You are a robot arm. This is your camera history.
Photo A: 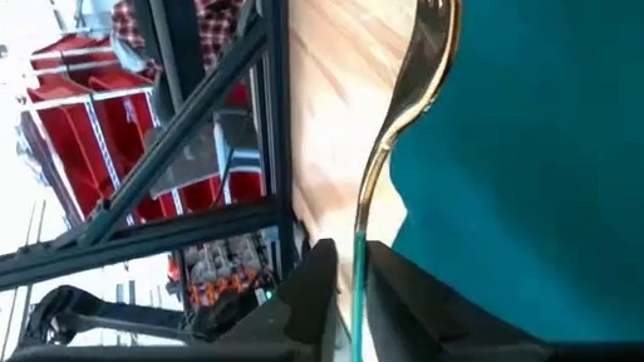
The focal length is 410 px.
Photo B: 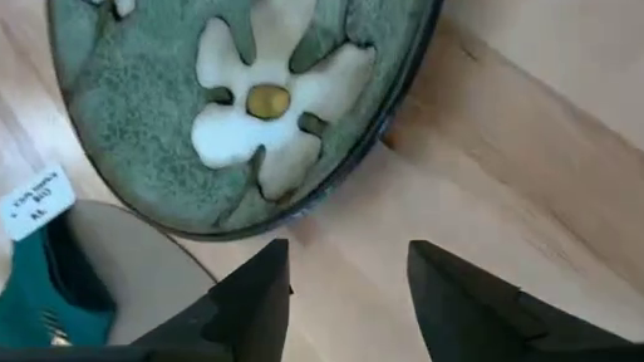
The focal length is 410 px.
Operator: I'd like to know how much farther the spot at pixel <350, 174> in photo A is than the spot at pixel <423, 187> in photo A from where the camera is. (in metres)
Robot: around 0.12 m
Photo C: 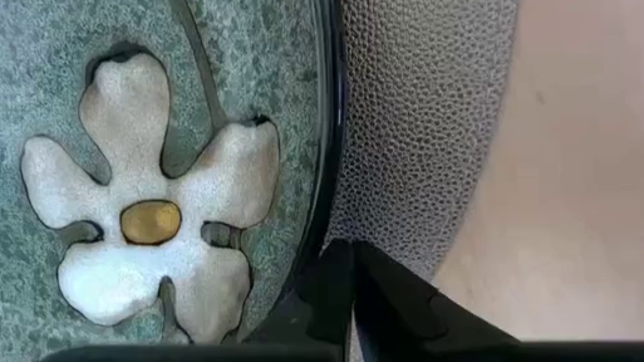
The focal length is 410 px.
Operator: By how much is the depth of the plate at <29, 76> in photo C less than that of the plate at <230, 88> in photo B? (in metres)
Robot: 0.05 m
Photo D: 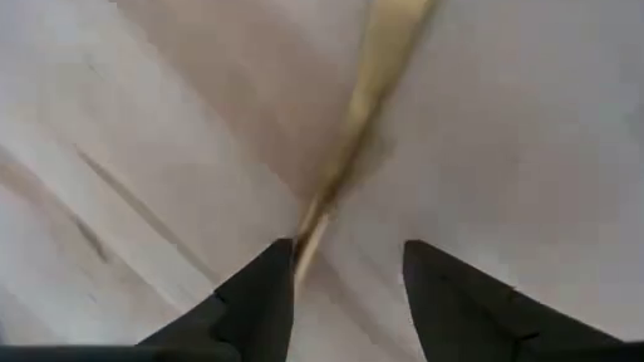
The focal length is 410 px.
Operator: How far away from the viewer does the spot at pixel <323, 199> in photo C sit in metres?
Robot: around 0.11 m
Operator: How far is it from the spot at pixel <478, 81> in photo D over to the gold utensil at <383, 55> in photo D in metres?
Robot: around 0.02 m
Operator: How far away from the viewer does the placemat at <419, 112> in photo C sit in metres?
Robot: around 0.10 m
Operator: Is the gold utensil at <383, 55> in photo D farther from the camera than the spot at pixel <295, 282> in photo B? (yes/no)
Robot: no
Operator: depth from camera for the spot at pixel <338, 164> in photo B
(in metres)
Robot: around 0.13 m
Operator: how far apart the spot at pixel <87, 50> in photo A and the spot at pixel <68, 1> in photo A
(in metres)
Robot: around 0.39 m
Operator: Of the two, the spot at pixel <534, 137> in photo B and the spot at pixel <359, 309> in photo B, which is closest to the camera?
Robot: the spot at pixel <534, 137> in photo B
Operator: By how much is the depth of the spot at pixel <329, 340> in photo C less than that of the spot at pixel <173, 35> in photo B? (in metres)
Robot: 0.13 m
